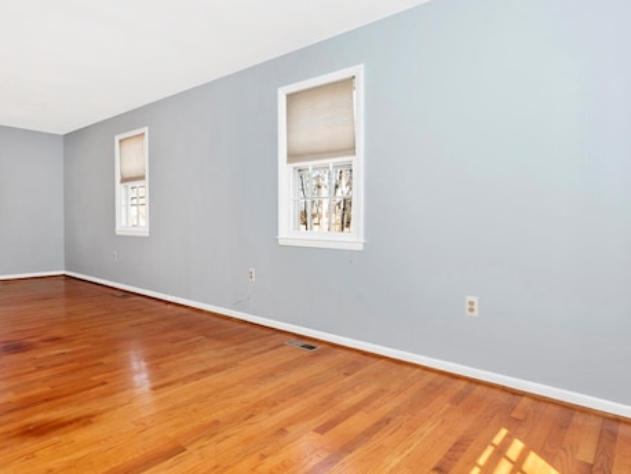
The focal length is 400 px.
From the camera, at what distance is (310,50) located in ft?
11.4

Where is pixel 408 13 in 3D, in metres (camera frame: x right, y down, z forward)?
(0.66, -1.63, 2.93)

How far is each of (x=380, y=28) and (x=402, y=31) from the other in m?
0.19

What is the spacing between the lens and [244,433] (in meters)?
1.96

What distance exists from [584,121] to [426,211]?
3.31 feet

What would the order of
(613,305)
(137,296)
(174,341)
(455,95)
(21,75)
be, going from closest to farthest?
(613,305)
(455,95)
(174,341)
(21,75)
(137,296)

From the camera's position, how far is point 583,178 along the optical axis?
7.86ft

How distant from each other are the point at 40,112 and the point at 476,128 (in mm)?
5737

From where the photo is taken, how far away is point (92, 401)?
219cm

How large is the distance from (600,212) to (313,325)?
217 cm

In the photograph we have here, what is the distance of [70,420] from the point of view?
1.97m

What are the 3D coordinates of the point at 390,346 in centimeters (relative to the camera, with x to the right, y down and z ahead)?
(54, 81, 310)

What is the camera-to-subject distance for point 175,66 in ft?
12.8

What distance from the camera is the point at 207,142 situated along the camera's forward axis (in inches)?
169

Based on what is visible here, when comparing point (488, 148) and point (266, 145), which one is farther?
point (266, 145)

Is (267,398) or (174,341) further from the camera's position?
(174,341)

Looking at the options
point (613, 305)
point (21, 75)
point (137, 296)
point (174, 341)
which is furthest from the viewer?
point (137, 296)

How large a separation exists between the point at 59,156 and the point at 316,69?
554 cm

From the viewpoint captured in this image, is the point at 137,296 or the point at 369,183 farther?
the point at 137,296

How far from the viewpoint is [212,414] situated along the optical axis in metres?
2.13

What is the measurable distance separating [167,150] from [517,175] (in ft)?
12.6

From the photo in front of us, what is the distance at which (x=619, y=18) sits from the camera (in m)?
2.27

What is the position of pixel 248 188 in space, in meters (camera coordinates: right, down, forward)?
(-0.69, -0.49, 3.96)
